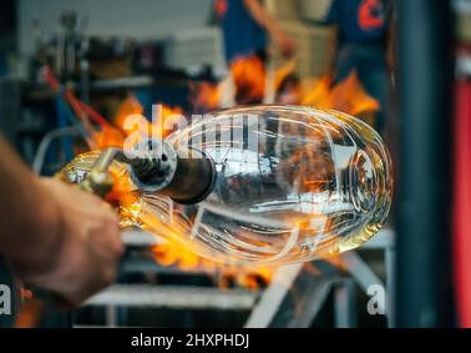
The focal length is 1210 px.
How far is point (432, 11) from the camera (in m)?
0.931
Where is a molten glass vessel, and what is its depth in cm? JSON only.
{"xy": [267, 186], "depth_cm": 126.0}
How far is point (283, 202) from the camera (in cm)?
127.3
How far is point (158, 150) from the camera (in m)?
1.123
